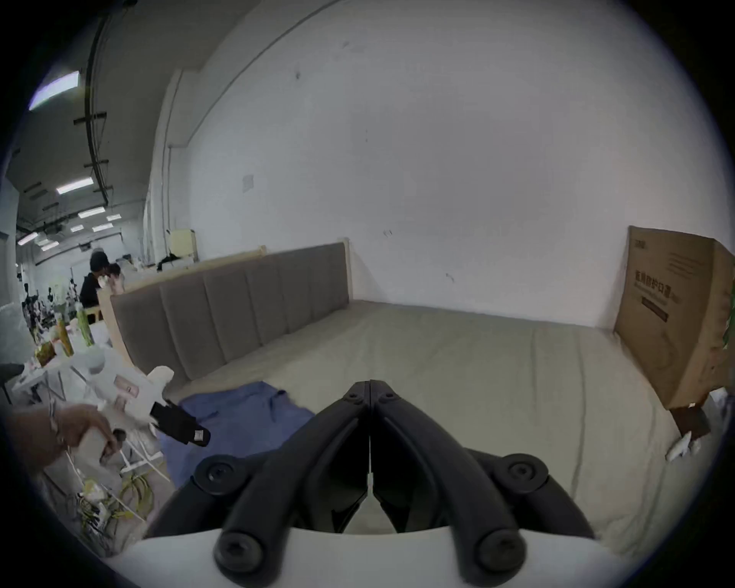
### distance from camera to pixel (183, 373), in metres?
about 0.525 m

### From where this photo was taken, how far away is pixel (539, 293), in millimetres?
about 787 mm

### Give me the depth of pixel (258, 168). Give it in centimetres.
about 157.7 cm

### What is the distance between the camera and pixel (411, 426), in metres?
about 0.069 m

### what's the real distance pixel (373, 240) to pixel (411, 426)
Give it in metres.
about 1.172 m

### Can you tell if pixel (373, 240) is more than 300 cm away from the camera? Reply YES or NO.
NO

